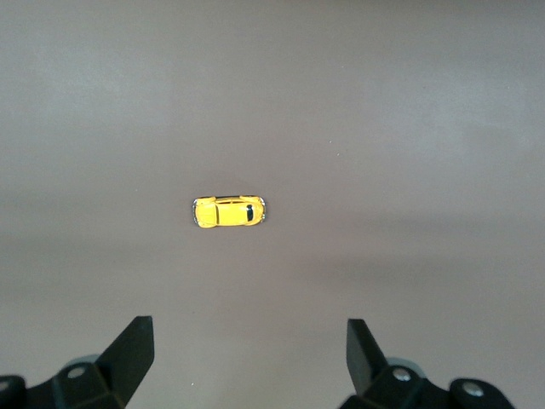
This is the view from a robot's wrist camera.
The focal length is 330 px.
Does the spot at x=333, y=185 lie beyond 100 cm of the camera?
no
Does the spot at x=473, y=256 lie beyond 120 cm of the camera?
no
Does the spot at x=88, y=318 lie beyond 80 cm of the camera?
no
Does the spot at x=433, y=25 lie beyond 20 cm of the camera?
yes
